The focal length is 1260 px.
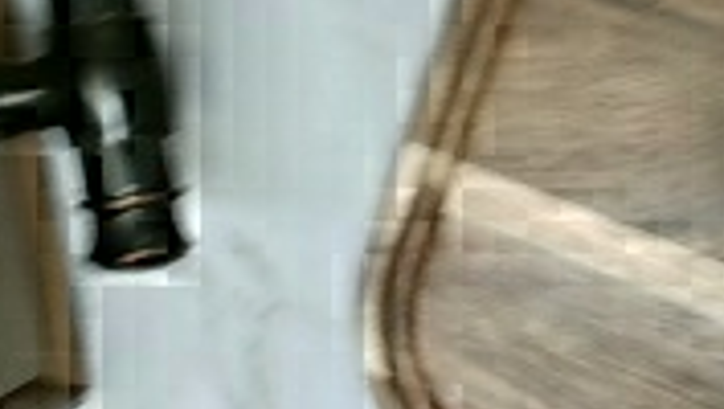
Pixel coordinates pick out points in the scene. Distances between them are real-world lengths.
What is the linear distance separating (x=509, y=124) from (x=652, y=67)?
41mm

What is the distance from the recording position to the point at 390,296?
347mm

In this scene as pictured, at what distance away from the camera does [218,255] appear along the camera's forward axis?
14.43 inches

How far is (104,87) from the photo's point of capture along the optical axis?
281mm

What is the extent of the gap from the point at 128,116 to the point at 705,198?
0.151m

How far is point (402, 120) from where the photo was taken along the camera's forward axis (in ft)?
1.158

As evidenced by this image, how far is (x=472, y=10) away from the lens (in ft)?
1.095

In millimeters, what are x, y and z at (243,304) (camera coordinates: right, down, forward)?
(-33, 28, 367)

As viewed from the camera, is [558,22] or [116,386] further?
[116,386]

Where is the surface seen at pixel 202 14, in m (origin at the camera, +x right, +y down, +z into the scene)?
(-0.045, -0.054, 0.360)

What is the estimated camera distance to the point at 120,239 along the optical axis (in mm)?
285

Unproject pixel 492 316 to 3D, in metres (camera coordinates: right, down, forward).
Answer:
(0.035, 0.030, 0.342)

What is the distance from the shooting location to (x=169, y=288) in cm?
36.9

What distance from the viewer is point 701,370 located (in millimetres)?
336

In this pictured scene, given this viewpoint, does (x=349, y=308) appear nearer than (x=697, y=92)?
No

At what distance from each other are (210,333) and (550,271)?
0.100 metres

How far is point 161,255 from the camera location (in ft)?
0.944

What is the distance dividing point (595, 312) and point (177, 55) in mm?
138

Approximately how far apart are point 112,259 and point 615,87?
137mm

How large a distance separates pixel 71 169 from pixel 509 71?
129mm

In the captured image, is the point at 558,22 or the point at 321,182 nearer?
the point at 558,22
